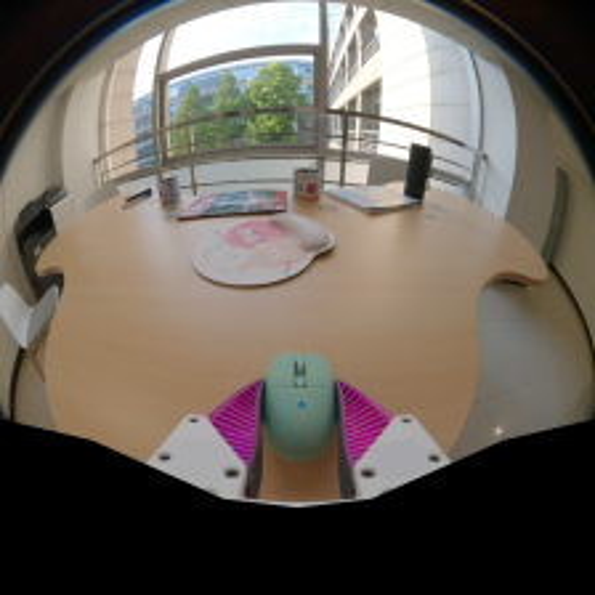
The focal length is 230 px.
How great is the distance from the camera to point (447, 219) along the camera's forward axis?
1.919 ft

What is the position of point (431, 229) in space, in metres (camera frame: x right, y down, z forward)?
(0.336, -0.168, 0.498)

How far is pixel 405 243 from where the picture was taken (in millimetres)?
426

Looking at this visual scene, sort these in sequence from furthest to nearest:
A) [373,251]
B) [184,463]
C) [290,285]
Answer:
[373,251] > [290,285] > [184,463]

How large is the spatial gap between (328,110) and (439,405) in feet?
6.400

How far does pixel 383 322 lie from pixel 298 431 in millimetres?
186

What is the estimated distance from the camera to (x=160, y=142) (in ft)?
5.018

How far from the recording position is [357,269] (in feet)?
1.145

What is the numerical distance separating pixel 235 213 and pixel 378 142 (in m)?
1.695

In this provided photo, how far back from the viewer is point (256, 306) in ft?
0.929

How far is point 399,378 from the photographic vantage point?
20.8 centimetres

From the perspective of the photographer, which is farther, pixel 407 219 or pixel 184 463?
pixel 407 219

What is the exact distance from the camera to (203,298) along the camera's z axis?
0.292 metres

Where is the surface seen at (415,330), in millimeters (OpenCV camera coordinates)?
(143, 41, 256)

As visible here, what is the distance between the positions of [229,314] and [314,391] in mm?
171

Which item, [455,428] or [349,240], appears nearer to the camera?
[455,428]

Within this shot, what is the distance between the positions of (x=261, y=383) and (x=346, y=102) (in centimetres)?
207.0

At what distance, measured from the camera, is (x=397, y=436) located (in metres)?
0.082

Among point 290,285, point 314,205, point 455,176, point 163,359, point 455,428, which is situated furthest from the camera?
point 455,176

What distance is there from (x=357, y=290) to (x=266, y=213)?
31.4 cm

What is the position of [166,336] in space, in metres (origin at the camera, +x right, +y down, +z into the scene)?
(-0.157, 0.047, 0.242)

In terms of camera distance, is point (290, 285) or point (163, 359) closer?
point (163, 359)

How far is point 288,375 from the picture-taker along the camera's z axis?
142 mm
